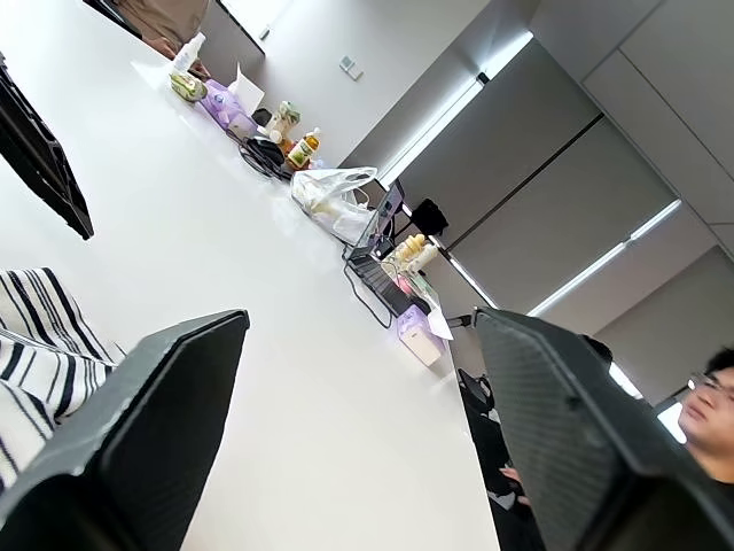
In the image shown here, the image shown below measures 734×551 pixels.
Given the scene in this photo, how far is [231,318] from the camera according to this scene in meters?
0.10

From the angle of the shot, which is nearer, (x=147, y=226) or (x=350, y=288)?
(x=147, y=226)

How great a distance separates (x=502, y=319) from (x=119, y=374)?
0.271 ft

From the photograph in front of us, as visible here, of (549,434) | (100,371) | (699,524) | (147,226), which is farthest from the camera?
(147,226)

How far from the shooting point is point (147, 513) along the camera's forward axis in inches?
2.35

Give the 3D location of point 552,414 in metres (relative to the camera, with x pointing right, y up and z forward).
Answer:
(0.035, -0.022, 0.066)

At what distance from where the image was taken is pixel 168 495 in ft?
0.21

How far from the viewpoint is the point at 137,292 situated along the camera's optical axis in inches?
10.50

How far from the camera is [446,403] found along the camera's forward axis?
69.3 centimetres

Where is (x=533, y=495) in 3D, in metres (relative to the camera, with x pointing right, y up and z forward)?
(0.036, -0.042, 0.073)

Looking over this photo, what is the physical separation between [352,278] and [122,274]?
576 millimetres

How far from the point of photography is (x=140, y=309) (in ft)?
0.84

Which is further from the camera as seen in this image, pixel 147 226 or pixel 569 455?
pixel 147 226

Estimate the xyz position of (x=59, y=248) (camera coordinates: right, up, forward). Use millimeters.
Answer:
(-208, 33, 237)

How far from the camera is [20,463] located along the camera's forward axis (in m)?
0.14

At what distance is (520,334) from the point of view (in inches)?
3.01

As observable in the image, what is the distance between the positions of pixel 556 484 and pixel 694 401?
3.793ft

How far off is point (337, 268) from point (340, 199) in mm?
255

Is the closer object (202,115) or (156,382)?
(156,382)

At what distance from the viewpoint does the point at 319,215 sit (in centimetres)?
95.6

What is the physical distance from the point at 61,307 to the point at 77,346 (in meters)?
0.03

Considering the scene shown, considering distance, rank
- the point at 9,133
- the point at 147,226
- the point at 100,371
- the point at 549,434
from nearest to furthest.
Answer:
the point at 549,434, the point at 9,133, the point at 100,371, the point at 147,226

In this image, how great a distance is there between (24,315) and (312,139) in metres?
1.12
